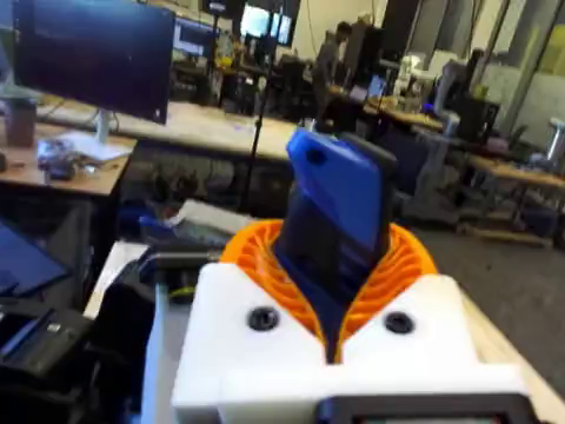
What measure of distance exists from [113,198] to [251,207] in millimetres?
1422

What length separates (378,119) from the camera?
195.86 inches

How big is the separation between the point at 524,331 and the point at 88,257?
8.740 ft

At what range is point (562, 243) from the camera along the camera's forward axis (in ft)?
15.737

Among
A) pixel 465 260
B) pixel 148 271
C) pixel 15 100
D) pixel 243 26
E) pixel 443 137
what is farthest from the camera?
pixel 243 26

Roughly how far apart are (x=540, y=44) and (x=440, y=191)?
9.366 ft

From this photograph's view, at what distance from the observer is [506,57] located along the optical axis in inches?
232.20

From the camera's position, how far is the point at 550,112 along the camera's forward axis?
18.755 feet

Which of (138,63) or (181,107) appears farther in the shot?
(181,107)

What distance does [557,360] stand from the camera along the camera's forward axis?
252.0cm

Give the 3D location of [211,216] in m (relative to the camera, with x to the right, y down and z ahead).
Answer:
(-0.209, 0.012, 1.310)

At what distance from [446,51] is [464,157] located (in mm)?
2454

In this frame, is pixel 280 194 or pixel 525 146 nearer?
pixel 280 194

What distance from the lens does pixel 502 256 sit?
3.972m

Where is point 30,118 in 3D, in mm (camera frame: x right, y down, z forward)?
(-851, -319, 1544)

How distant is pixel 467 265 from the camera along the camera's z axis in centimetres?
358.2

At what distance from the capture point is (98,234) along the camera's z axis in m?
1.850

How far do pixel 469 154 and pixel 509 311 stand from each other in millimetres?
2124

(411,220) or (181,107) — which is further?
(411,220)

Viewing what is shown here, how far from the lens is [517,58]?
5852 mm

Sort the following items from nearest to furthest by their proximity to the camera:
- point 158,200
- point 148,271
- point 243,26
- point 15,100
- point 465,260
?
1. point 148,271
2. point 15,100
3. point 158,200
4. point 465,260
5. point 243,26

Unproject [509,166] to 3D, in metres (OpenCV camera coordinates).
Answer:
(2.490, -0.499, 4.511)

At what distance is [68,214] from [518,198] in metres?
4.707
